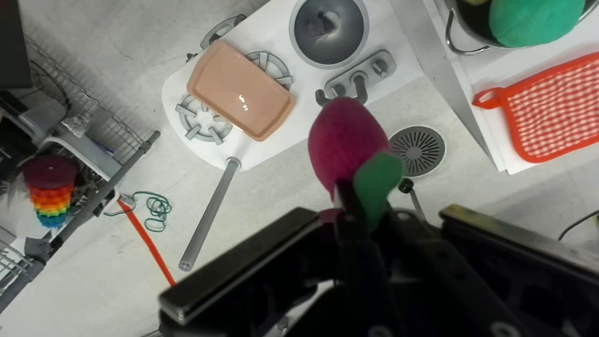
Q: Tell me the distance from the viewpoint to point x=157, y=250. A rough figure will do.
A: The camera is 174 centimeters from point x=157, y=250.
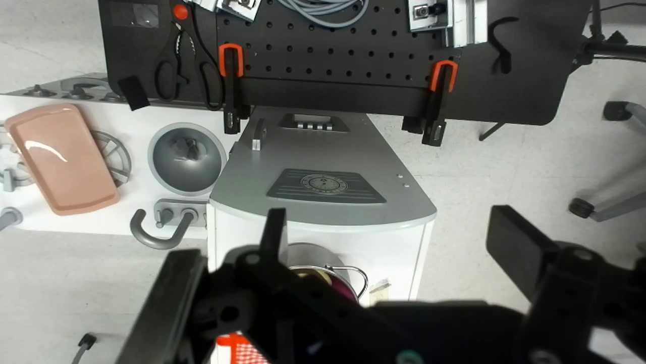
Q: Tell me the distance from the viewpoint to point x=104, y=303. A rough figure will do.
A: The camera is 141 centimeters from point x=104, y=303.
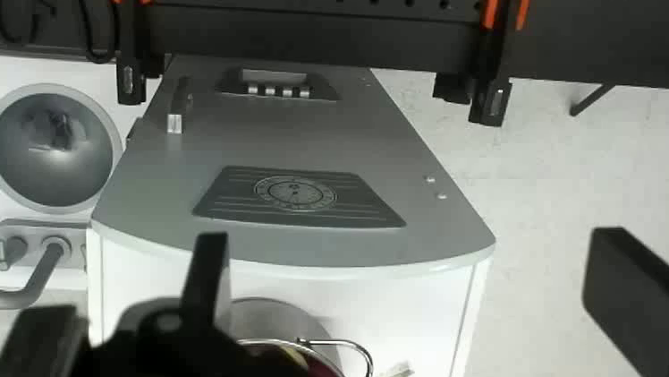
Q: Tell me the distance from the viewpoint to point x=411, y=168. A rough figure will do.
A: The camera is 52 centimeters from point x=411, y=168.
